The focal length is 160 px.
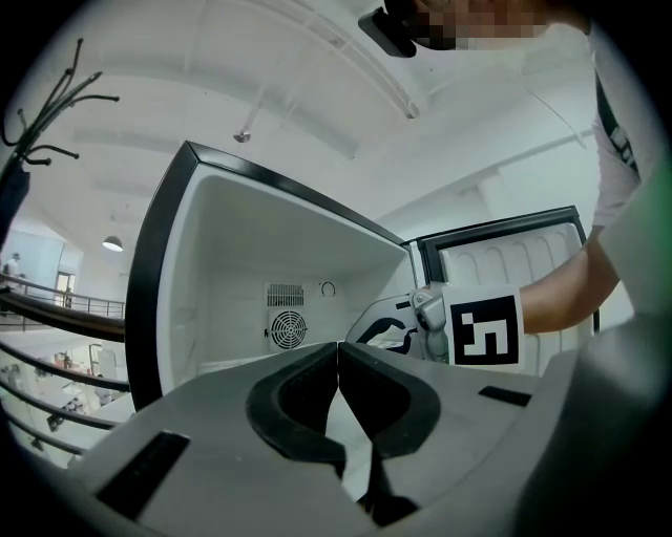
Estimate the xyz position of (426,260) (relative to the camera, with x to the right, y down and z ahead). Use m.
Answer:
(0.212, -0.017, 0.344)

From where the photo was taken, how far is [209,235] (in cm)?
18.3

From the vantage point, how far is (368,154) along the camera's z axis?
2.60m

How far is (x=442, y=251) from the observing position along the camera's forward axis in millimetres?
329

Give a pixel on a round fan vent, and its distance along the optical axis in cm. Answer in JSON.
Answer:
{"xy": [287, 330], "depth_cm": 32.5}

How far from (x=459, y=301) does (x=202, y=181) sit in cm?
24.5

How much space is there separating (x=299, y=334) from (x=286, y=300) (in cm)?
8.4

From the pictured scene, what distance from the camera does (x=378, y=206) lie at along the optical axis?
242.5 cm

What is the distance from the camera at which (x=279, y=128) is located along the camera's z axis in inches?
80.90

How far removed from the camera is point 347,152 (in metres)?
2.71

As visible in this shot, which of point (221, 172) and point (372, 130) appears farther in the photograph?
point (372, 130)

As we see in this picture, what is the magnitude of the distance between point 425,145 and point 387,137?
2.641 ft

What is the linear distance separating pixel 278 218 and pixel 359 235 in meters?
0.13

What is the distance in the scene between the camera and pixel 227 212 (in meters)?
0.16

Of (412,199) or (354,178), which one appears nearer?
(412,199)

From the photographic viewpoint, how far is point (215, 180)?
116 millimetres

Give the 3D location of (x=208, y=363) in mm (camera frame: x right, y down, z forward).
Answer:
(-224, 168, 207)

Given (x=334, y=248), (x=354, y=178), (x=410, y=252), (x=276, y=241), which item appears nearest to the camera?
(x=276, y=241)
